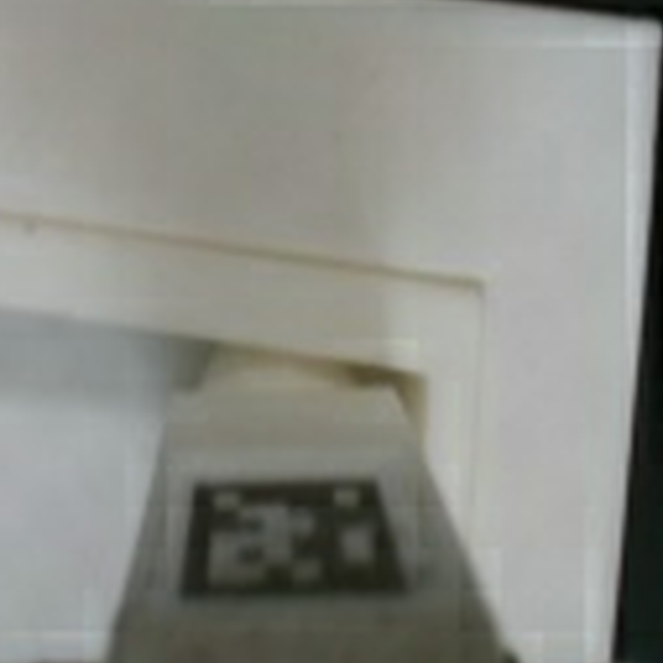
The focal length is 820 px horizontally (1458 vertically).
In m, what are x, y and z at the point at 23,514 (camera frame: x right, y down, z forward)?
(-0.054, 0.018, 0.142)

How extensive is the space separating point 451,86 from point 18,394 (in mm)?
80

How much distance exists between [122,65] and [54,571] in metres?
0.062

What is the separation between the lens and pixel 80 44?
106 millimetres

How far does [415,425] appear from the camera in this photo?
11.4cm

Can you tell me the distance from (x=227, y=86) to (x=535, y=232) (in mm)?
42

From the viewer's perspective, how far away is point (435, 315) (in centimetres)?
11.2

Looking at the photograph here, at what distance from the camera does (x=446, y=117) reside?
0.109 metres

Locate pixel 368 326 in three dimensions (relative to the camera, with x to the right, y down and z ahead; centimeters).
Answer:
(0.5, 0.0, 11.2)

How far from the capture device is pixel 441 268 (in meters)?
0.111

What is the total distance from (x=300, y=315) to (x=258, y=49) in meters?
0.021

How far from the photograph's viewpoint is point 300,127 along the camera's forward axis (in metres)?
0.109

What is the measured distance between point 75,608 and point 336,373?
0.198 ft

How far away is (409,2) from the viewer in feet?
0.351

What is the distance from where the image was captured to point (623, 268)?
4.41 inches

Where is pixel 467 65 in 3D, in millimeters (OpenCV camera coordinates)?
(17, -19, 108)

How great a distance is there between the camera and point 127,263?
11.0 cm
